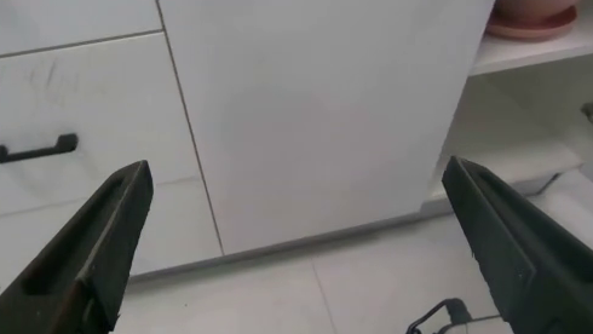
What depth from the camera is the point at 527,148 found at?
34.26 inches

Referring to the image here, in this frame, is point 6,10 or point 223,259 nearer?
point 6,10

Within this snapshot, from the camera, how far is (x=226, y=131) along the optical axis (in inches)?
20.04

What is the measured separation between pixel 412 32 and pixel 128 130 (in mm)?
353

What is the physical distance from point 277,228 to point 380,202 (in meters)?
0.19

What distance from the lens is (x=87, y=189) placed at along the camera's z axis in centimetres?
50.8

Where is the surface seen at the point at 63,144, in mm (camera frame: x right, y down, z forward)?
(-262, -25, 435)

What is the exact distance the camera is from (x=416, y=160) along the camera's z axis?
66.1cm

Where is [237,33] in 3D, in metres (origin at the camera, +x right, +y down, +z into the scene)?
(-0.063, -0.139, 0.424)

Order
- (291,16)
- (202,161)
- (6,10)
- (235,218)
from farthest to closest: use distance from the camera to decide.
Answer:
1. (235,218)
2. (202,161)
3. (291,16)
4. (6,10)

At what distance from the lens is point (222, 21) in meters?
0.41

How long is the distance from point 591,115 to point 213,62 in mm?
741

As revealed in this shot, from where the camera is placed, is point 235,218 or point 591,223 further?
point 591,223

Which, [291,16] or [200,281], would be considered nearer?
[291,16]

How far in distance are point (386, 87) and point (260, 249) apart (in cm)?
42.2

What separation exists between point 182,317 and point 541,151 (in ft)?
2.61

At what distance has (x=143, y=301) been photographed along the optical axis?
735mm

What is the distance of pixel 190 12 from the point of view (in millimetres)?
395

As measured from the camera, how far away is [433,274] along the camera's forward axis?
2.620 feet

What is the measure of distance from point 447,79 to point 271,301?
48.5 cm

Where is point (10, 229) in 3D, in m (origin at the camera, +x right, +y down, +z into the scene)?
(-0.394, 0.085, 0.520)

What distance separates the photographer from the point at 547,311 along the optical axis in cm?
8.5

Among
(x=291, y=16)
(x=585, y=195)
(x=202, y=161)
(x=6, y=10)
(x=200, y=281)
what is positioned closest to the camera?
(x=6, y=10)
